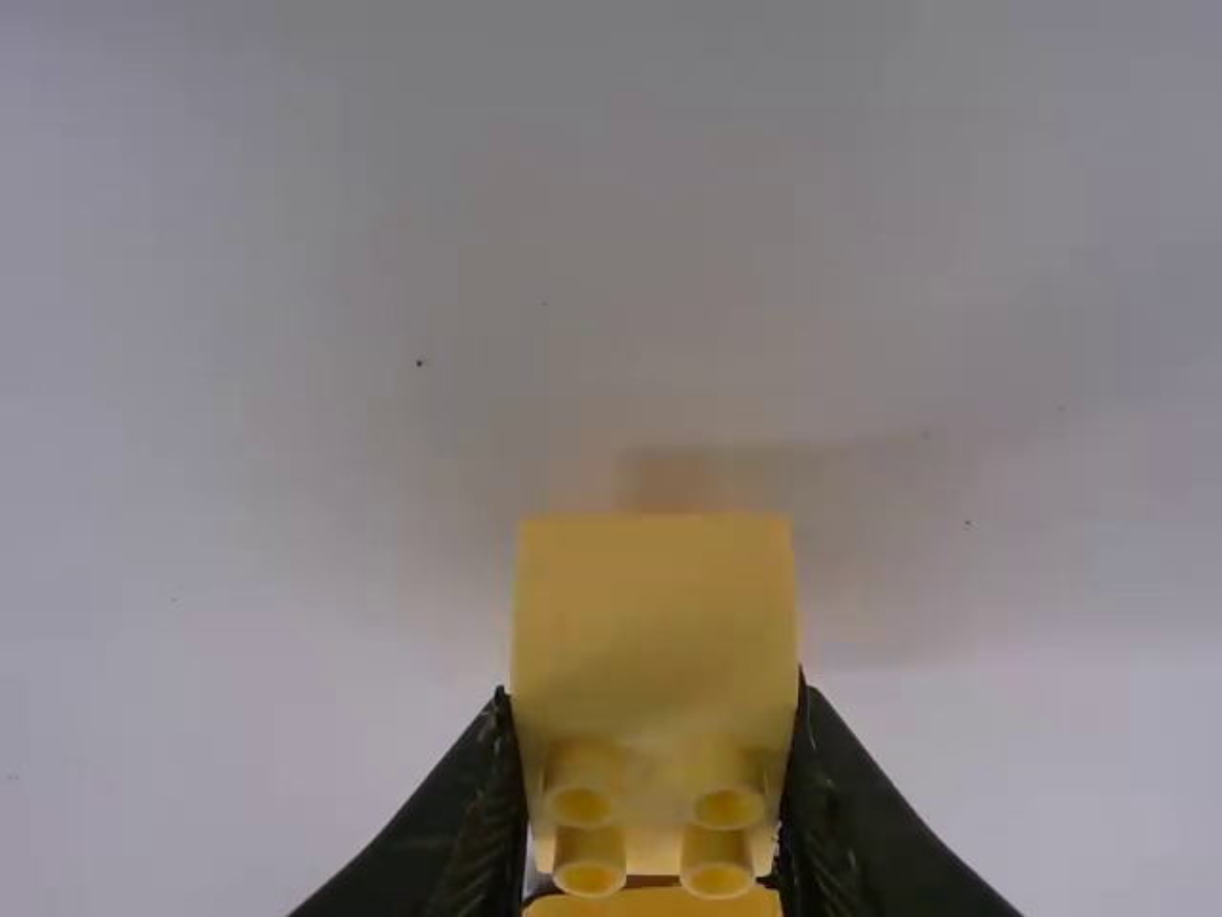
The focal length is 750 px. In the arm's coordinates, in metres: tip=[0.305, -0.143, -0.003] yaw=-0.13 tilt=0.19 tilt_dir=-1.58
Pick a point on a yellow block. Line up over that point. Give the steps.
Yellow block: pixel (655, 631)
Spot straight below the gripper: (631, 736)
Error right in the picture ≈ 0.003 m
Error up in the picture ≈ 0.018 m
Picture right, in the arm's axes = (cos(yaw), sin(yaw)) = (cos(-0.13), sin(-0.13)) = (0.992, -0.130)
Picture up, in the arm's axes = (-sin(yaw), cos(yaw)) = (0.130, 0.992)
Move = error right × picture right + error up × picture up = 0.003 × (0.992, -0.130) + 0.018 × (0.130, 0.992) = (0.005, 0.017) m
New position = tip + move = (0.305, -0.143) + (0.005, 0.017) = (0.310, -0.126) m
Distance to move = √(0.005² + 0.017²) = 0.018 m
Lined up already (within 0.02 m)? 0.018 < 0.02, so yes
